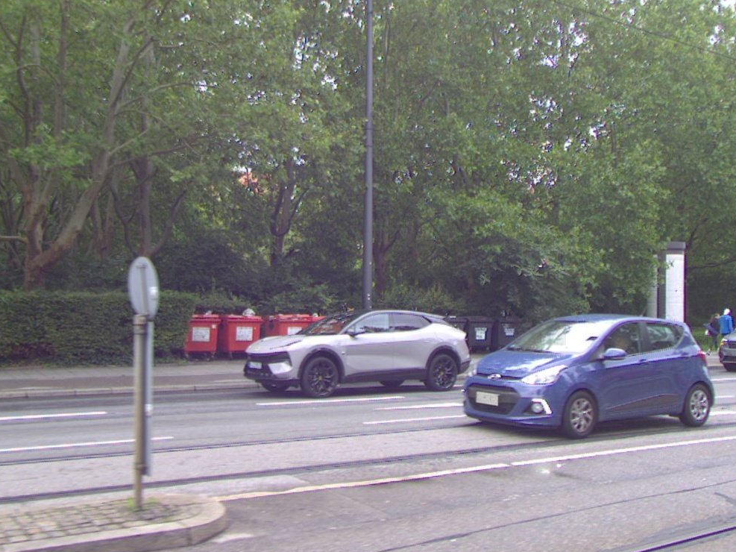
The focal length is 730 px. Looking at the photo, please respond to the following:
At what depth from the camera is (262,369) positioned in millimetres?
14099

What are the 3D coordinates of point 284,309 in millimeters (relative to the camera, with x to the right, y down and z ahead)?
(-2631, 998, 22674)

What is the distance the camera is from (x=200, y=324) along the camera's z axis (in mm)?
21166

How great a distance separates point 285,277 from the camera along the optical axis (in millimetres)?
25532

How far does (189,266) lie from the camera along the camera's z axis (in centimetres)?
2607

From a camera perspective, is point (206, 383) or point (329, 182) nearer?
point (206, 383)

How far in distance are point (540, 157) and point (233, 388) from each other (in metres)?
20.7

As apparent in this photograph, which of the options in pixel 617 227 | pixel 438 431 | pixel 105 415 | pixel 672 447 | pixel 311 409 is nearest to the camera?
pixel 672 447

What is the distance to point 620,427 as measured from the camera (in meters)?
9.86

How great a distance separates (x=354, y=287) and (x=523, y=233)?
693cm

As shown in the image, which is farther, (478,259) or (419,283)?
(419,283)

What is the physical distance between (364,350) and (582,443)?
262 inches

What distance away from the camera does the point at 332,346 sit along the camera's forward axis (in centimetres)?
1409

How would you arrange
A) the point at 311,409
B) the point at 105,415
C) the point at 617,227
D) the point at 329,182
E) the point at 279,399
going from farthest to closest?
the point at 617,227 > the point at 329,182 > the point at 279,399 > the point at 311,409 > the point at 105,415

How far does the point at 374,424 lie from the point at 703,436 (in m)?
3.84

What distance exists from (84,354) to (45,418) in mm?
9187

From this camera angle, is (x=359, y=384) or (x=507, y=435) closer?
(x=507, y=435)

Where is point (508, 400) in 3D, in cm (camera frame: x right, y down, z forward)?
(175, 153, 956)

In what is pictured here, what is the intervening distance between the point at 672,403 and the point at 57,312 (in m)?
14.1

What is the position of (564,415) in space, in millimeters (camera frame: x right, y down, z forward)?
(2355, 1624, 9173)

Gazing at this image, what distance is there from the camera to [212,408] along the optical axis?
1099 centimetres

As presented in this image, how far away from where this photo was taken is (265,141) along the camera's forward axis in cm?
1829

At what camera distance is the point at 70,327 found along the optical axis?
17916 millimetres
